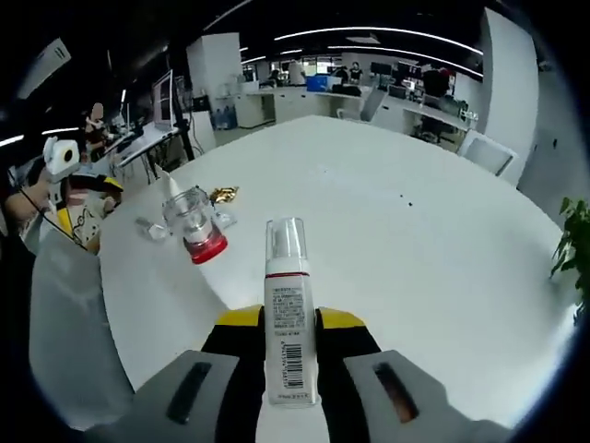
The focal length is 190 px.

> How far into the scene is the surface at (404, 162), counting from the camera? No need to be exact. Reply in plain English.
Close to 21 in.
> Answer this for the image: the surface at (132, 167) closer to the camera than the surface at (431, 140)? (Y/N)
Y
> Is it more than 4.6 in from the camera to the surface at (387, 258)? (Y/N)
Y
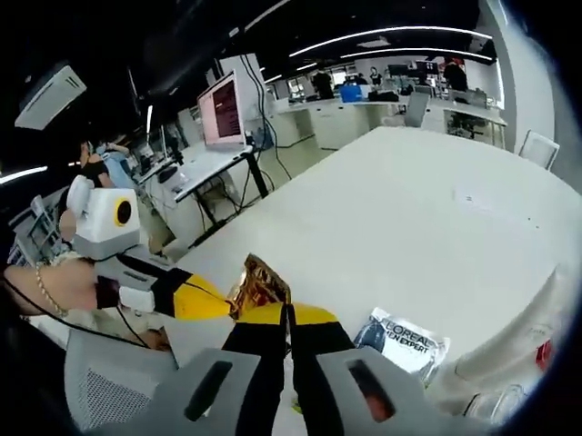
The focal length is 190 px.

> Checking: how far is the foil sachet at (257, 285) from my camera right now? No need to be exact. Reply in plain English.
Close to 6 in.
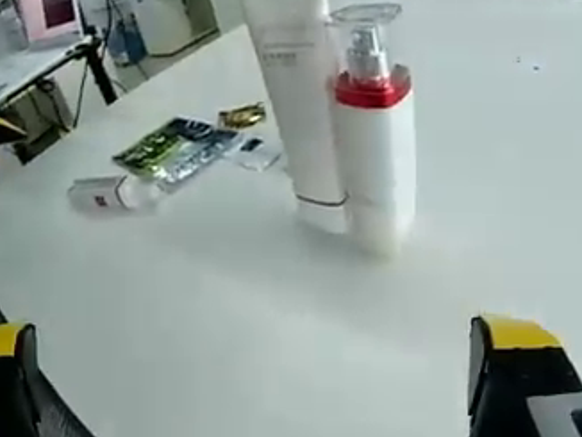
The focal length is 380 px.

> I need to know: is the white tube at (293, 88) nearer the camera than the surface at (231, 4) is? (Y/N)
Y
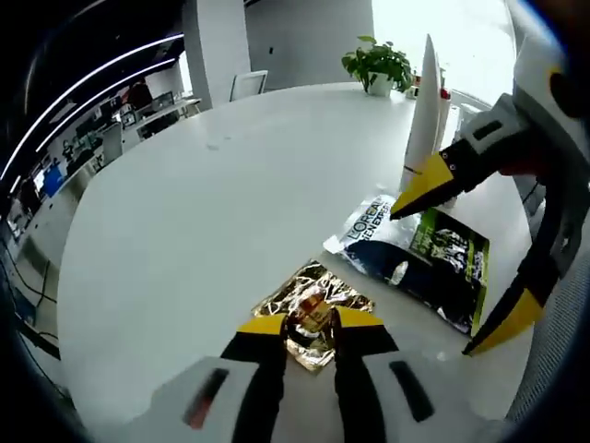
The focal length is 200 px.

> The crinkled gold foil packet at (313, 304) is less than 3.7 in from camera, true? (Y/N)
N
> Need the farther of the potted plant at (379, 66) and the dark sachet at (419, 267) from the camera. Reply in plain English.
Probably the potted plant.
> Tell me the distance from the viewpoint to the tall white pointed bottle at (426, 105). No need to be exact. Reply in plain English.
It's 5 in away.
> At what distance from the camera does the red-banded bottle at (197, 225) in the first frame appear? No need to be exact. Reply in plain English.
Looks like 5 in.
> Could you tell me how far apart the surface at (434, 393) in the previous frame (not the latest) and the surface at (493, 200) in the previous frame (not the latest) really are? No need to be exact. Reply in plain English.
My estimate is 7 in.
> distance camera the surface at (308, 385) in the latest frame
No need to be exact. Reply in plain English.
The camera is 3 in from the surface at (308, 385) in the latest frame.
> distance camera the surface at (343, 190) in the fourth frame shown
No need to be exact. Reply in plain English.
9 in from the camera.
